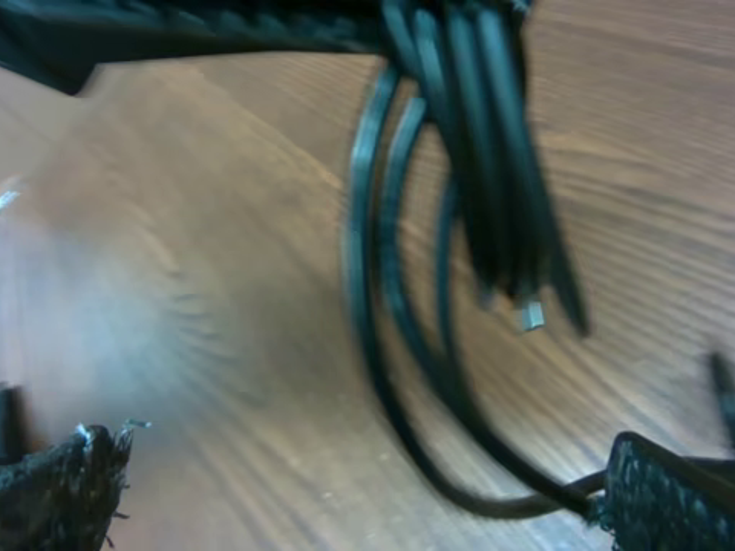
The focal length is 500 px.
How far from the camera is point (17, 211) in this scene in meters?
0.714

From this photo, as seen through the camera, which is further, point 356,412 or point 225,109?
point 225,109

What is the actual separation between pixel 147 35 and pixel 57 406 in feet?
1.542

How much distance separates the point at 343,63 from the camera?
51.1cm

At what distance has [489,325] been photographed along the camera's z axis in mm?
298

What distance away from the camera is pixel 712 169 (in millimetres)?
282

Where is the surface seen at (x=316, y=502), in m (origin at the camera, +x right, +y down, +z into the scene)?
(-0.030, 0.135, 0.294)

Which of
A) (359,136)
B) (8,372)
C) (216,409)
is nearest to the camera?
(216,409)

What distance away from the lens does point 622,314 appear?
0.266m

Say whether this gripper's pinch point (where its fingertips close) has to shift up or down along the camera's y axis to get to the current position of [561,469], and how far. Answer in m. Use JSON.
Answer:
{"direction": "down", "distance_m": 0.061}

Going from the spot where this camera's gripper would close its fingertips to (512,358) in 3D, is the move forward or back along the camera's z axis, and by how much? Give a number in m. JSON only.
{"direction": "forward", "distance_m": 0.187}

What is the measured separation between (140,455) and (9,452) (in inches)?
5.23

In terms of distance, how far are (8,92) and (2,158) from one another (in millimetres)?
98

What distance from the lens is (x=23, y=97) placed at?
69.9cm

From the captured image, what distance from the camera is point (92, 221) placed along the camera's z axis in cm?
59.5

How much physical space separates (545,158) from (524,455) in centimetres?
19.7

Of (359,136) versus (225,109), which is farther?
(225,109)

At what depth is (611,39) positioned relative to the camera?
36.5cm

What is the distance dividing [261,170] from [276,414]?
24.9cm

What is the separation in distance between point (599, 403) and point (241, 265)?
29.7 cm

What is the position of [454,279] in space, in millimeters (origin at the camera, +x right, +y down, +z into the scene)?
(56, 2, 323)

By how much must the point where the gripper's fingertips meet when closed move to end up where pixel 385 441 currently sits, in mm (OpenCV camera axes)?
(10, 64, 198)

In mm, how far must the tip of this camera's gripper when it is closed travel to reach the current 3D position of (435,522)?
193

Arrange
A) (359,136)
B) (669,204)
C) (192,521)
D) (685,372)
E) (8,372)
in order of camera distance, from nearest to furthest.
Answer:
1. (685,372)
2. (669,204)
3. (192,521)
4. (359,136)
5. (8,372)

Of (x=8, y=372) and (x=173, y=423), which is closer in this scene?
(x=173, y=423)

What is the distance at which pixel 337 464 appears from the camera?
11.79 inches

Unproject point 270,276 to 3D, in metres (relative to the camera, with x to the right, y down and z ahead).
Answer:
(-0.079, 0.001, 0.406)
